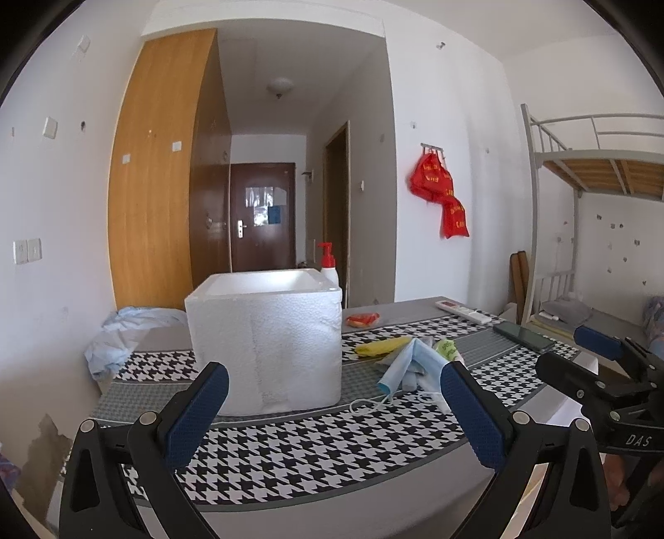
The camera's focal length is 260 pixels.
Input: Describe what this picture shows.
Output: A wide-angle view of a white-walled room shows black gripper jaws in front of a table with a patterned cloth, a white foam box, a face mask and other small items, with a bunk bed on the right and a door in the background.
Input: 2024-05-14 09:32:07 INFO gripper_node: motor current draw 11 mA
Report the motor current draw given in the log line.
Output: 11 mA
Input: From this vantage point, how far off is the open white foam box at (266, 340) in meters? A rough figure will do. Reply in plain English.
Output: The open white foam box at (266, 340) is at a depth of 0.3 m.
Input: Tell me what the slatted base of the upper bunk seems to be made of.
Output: It seems to be made of wood.
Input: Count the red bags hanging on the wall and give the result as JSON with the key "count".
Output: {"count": 2}
